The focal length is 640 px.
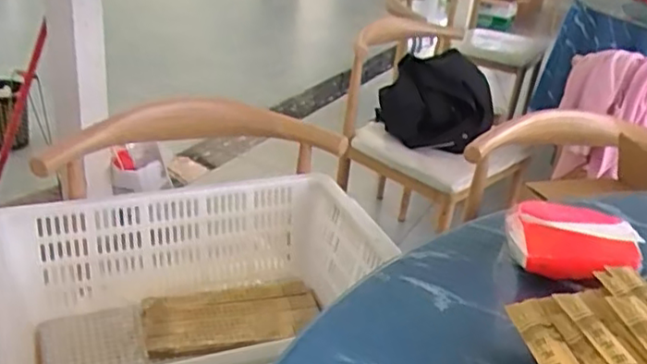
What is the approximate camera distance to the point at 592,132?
3.979ft

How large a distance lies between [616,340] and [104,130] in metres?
0.819

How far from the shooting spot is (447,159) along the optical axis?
1.631 m

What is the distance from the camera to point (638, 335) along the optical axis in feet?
1.614

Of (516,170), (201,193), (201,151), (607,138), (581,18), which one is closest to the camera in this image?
(201,193)

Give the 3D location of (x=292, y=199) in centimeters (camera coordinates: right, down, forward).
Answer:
(-5.3, 2.9, 109.1)

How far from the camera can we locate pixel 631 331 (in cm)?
49.8

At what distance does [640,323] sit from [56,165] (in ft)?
2.683

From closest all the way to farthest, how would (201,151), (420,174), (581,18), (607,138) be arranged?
(607,138)
(420,174)
(581,18)
(201,151)

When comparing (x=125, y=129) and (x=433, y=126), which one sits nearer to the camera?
(x=125, y=129)

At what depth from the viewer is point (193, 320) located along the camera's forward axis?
0.995 m

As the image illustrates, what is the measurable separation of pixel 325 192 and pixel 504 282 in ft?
1.458

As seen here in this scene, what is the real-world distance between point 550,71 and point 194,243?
1889mm

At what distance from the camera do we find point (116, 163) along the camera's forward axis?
6.636ft

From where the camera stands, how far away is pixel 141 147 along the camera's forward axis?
2067 mm

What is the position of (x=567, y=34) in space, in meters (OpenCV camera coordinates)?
(0.883, -0.532, 2.312)

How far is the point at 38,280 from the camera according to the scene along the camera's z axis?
39.43 inches

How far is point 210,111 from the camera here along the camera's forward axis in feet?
3.595

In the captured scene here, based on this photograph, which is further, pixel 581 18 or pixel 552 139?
pixel 581 18

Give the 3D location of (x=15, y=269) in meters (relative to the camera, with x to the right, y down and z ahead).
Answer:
(-0.475, 0.134, 0.986)

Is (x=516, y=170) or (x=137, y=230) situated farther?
(x=516, y=170)

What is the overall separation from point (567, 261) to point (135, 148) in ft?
5.572

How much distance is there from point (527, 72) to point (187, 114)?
206.8cm
